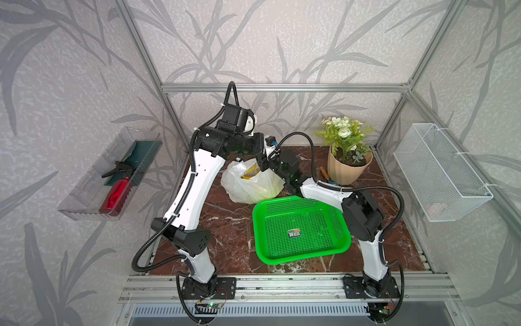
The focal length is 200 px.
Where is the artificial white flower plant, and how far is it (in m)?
(345, 135), 0.857 m
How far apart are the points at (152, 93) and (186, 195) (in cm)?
72.6
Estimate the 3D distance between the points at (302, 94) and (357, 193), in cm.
62.5
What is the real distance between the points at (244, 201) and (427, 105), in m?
0.920
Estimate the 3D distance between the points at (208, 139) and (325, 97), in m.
0.752
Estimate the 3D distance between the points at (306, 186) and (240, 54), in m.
0.635
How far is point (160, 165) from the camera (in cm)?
100.0
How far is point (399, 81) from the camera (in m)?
0.955
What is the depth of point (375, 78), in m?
0.951
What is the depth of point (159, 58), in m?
0.868
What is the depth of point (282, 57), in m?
0.878
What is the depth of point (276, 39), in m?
0.824
